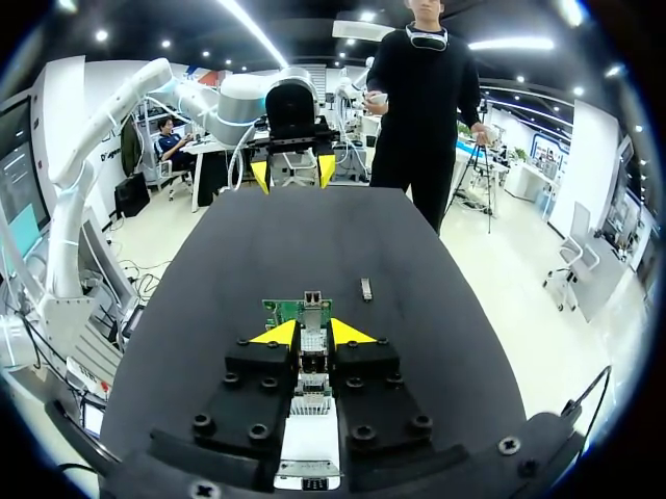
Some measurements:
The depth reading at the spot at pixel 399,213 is 608 mm.
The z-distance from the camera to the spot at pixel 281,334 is 95 mm.
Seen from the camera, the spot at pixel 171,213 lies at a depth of 2259 mm.
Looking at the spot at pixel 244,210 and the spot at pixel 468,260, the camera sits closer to the spot at pixel 244,210.
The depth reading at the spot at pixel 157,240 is 1820 mm.
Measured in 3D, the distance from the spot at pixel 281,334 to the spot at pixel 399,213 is 583 mm.
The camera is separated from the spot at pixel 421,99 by 688 mm.
